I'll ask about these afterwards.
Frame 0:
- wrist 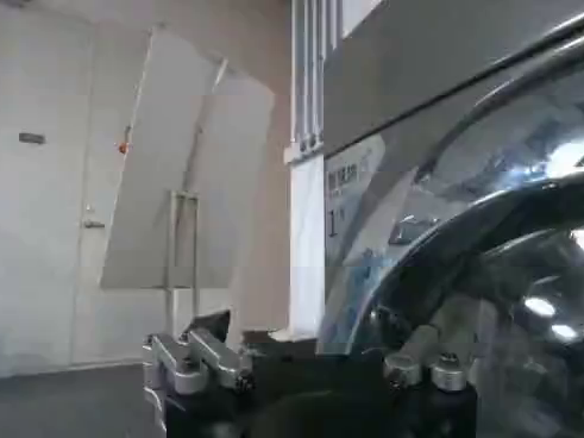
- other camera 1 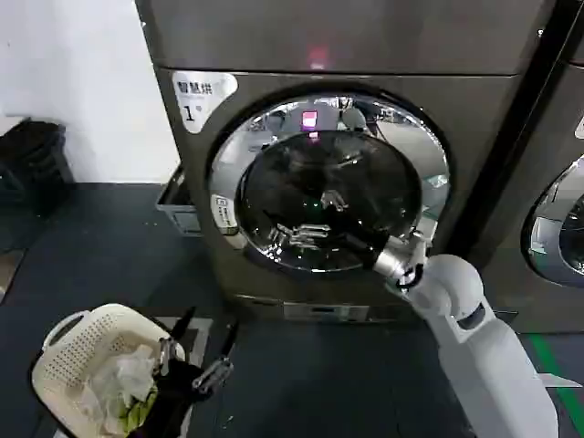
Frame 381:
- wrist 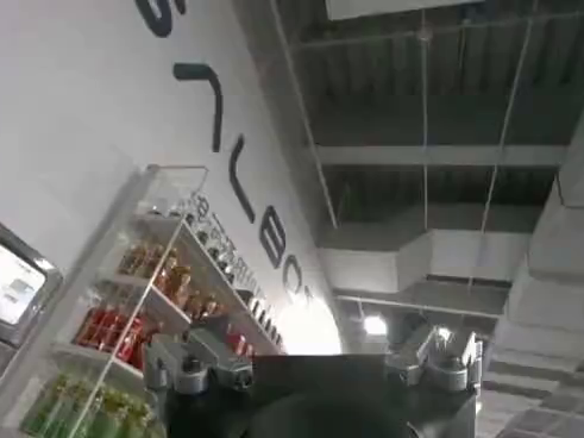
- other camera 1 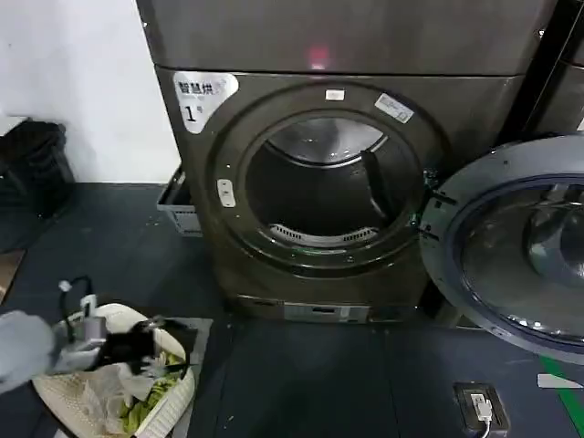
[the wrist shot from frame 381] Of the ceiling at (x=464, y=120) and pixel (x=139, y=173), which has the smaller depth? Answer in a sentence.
Looking at the ceiling at (x=464, y=120) and pixel (x=139, y=173), what sits nearer the lens is pixel (x=139, y=173).
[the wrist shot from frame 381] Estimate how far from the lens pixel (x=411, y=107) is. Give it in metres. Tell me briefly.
The camera depth at pixel (x=411, y=107) is 4.17 m.
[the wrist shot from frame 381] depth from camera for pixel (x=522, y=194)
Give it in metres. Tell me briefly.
Measured from the camera, pixel (x=522, y=194) is 4.58 m away.
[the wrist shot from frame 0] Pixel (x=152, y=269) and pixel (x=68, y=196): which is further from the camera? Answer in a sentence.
When pixel (x=152, y=269) and pixel (x=68, y=196) are compared by camera distance, the farther is pixel (x=68, y=196).
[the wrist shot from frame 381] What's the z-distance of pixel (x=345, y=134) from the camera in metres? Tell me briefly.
Looking through the camera, pixel (x=345, y=134) is about 4.21 m away.
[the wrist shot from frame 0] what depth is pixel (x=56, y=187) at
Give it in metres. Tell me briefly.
The depth of pixel (x=56, y=187) is 3.01 m.
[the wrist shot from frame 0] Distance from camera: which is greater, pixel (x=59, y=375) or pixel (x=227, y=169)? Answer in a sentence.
Between pixel (x=59, y=375) and pixel (x=227, y=169), the greater distance from the camera belongs to pixel (x=59, y=375).
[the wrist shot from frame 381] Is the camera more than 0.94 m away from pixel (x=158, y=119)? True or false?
true
